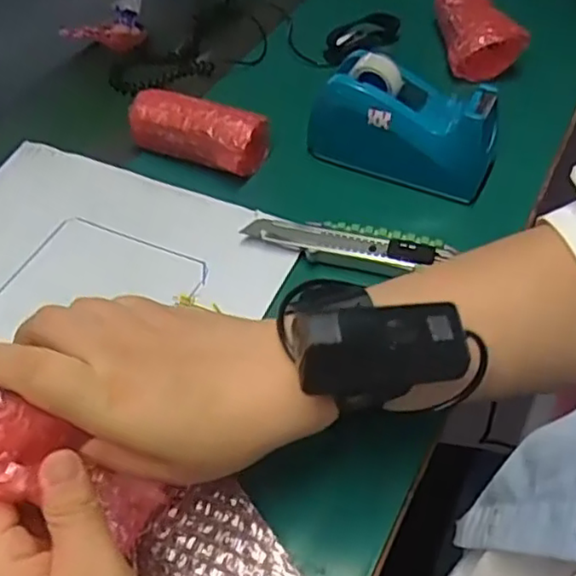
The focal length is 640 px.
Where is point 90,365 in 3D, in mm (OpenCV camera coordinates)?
(-84, 34, 283)

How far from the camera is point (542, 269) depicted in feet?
1.03

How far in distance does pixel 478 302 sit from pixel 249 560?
0.17 metres

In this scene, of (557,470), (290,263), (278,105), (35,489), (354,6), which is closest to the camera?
(557,470)

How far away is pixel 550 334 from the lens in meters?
0.30

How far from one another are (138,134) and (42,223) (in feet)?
0.34

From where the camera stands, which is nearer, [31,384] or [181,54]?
[31,384]

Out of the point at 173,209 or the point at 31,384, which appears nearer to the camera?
the point at 31,384

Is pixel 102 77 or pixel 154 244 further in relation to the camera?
pixel 102 77

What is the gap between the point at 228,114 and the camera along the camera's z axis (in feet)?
1.62

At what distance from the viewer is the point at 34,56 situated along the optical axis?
0.63 meters

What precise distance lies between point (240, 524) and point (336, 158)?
0.30 metres

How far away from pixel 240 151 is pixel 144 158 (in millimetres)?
87

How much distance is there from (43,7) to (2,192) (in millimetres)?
295

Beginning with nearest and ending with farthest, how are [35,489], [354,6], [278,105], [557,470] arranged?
[557,470] < [35,489] < [278,105] < [354,6]

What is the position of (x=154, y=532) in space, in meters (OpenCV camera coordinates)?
(-0.067, 0.125, 0.329)

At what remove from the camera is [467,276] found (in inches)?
12.74

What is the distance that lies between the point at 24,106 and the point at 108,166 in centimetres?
12.9

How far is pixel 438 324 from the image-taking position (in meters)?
0.26

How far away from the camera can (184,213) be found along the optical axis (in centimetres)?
48.3

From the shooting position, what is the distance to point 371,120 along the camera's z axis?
47.0 centimetres

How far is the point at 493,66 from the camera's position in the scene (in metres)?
0.56

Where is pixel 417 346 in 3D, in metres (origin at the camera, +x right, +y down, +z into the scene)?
(0.051, 0.023, 0.247)
